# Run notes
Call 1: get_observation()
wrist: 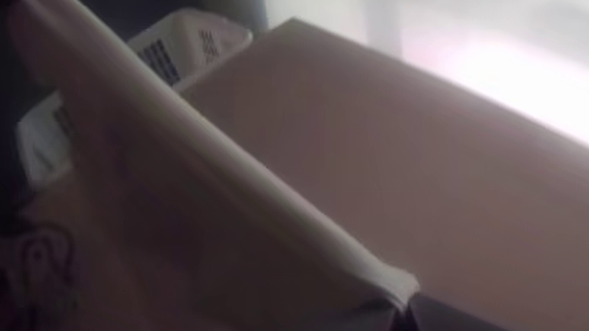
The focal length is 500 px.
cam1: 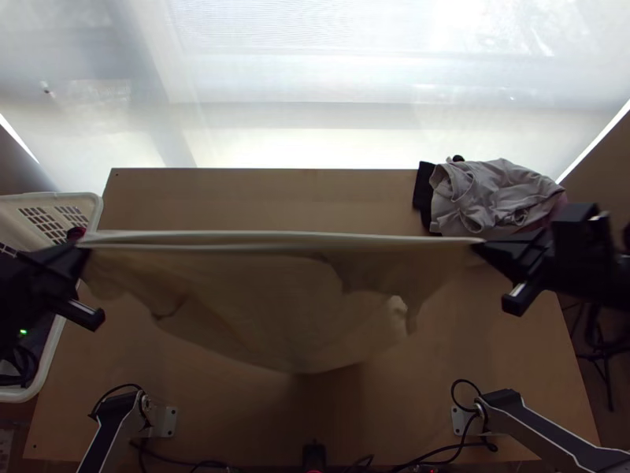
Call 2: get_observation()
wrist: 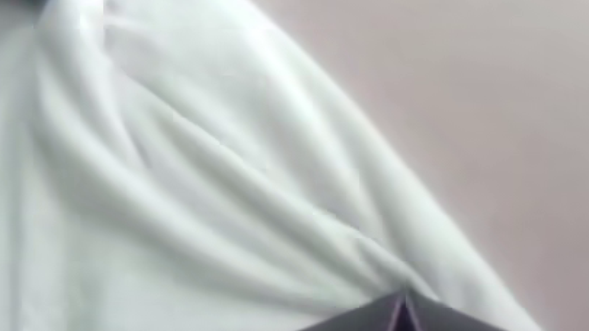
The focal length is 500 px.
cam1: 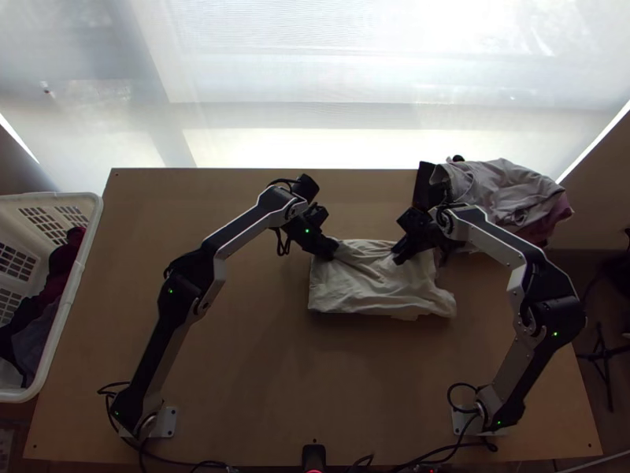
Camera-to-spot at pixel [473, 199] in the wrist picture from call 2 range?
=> The depth is 115 mm.
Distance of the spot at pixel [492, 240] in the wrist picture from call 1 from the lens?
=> I'd say 545 mm.
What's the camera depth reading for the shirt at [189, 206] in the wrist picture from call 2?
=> Depth: 129 mm.
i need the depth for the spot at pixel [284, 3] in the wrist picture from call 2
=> About 150 mm from the camera.
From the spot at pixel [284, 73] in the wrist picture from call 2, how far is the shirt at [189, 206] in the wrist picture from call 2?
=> Looks like 43 mm.
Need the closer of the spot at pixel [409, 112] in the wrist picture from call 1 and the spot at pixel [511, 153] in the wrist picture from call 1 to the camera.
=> The spot at pixel [511, 153] in the wrist picture from call 1, it seems.
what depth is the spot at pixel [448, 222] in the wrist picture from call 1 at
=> 579 mm.
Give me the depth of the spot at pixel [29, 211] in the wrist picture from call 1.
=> About 845 mm from the camera.
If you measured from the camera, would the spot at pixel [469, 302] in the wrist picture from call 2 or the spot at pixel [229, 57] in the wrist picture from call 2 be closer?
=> That would be the spot at pixel [469, 302] in the wrist picture from call 2.
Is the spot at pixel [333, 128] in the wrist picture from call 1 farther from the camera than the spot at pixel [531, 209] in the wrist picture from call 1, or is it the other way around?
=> The more distant is the spot at pixel [333, 128] in the wrist picture from call 1.
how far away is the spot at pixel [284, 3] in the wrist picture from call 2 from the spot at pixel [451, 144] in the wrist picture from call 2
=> Close to 69 mm.
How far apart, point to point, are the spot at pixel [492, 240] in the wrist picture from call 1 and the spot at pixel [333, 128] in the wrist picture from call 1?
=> About 308 mm apart.
